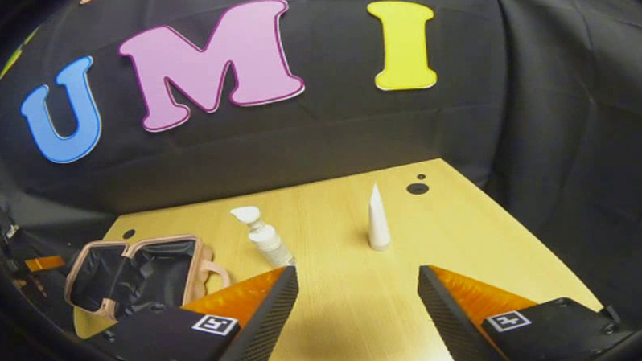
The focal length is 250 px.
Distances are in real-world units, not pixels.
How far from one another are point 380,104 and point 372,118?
0.045 meters

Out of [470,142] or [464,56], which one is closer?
[464,56]

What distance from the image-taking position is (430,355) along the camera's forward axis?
0.723ft

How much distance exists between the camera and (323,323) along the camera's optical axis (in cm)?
31.2

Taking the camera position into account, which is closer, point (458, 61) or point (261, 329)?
point (261, 329)

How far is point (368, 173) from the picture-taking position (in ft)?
2.243

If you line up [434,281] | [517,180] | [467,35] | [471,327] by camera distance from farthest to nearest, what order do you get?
[517,180], [467,35], [434,281], [471,327]

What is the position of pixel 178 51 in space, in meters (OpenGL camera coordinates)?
(-0.320, 0.315, -0.362)

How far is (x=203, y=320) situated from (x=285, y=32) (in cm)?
52.7

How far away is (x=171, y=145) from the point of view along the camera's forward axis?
51.2 cm

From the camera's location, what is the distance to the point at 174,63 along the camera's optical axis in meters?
0.377

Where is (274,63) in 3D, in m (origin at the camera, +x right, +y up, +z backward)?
(-0.104, 0.276, -0.445)

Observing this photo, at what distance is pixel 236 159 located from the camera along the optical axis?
58.5 cm

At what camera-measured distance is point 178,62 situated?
1.243ft

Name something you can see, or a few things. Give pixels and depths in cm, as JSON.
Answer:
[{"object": "white tube", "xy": [379, 219], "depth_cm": 39.2}, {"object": "pump bottle", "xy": [265, 236], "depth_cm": 34.3}]

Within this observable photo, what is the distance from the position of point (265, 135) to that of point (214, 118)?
136 millimetres

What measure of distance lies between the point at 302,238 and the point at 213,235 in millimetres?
235

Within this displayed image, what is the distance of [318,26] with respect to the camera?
40.6 cm
